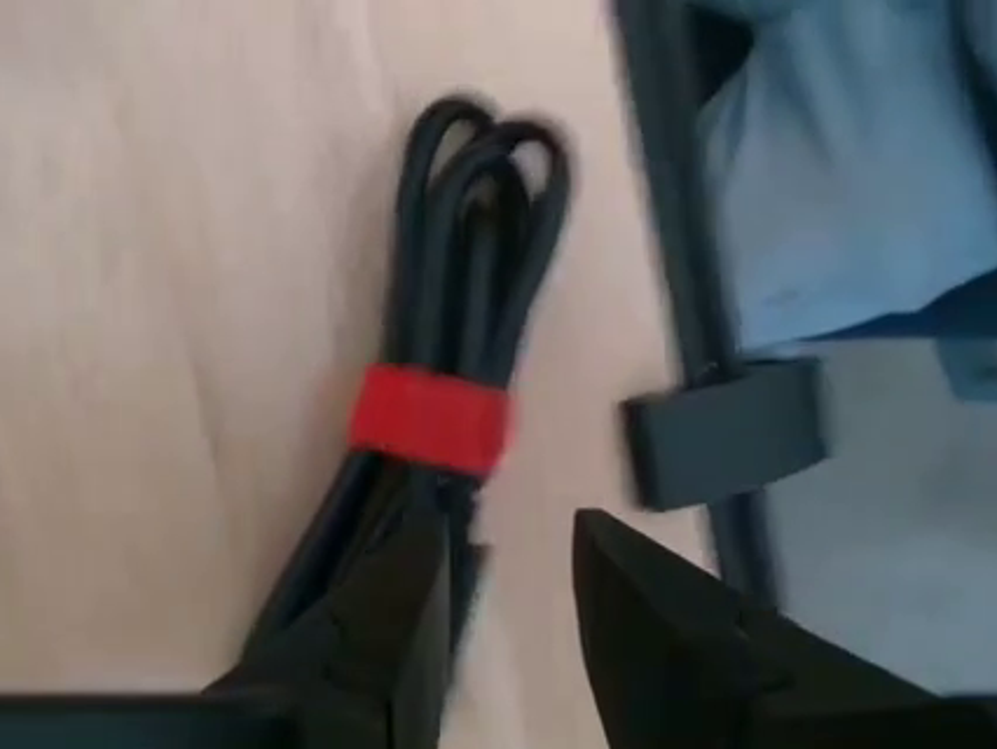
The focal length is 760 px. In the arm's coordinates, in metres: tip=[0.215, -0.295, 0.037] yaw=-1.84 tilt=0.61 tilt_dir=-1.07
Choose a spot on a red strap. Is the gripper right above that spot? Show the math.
Red strap: pixel (431, 417)
Going straight down, the gripper lands at: (397, 526)
Error right in the image ≈ -0.006 m (measured parallel to the ground, though from here the point appears right of the landing spot)
Error up in the image ≈ 0.020 m
Image right, in the arm's axes = (cos(yaw), sin(yaw)) = (cos(-1.84), sin(-1.84)) = (-0.266, -0.964)
Image up, in the arm's axes = (-sin(yaw), cos(yaw)) = (0.964, -0.266)
Move = error right × image right + error up × image up = -0.006 × (-0.266, -0.964) + 0.020 × (0.964, -0.266) = (0.021, 0.000) m
Target = tip + move = (0.215, -0.295) + (0.021, 0.000) = (0.236, -0.295) m
Distance to move = √(0.021² + 0.000²) = 0.021 m
Lined up (within 0.02 m)? 0.021 ≥ 0.02, so no
